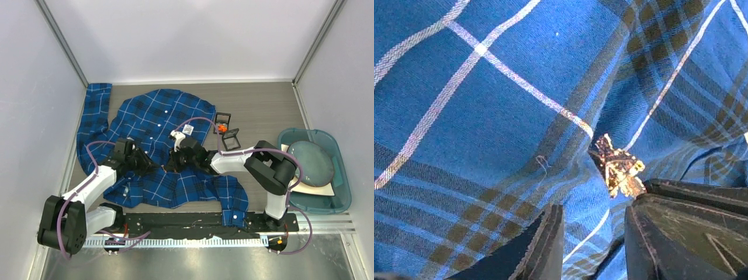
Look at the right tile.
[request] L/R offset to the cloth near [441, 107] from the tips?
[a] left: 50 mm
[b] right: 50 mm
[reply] a
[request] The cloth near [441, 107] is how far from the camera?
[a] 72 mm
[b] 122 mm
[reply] b
